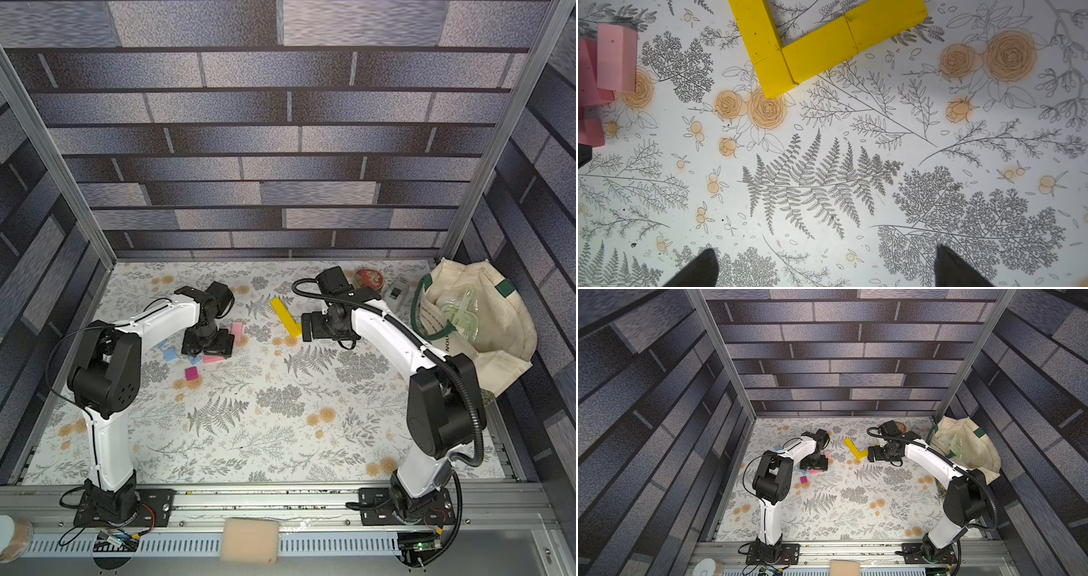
Lining my fingers up with the yellow blocks at column 757, row 25 takes a sideways move of 6.2cm to the left.
The forward distance from the fingertips along the gripper's axis to the yellow blocks at column 757, row 25 is 15.4cm.
